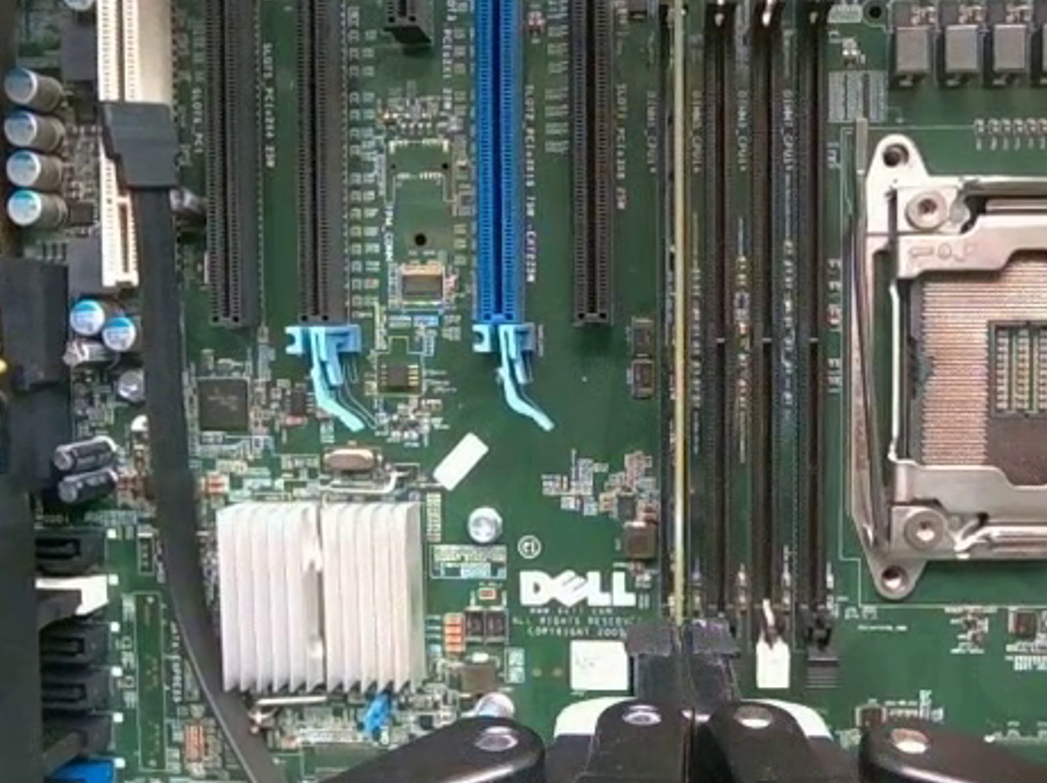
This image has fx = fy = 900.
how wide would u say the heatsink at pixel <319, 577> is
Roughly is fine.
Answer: 0.05 m.
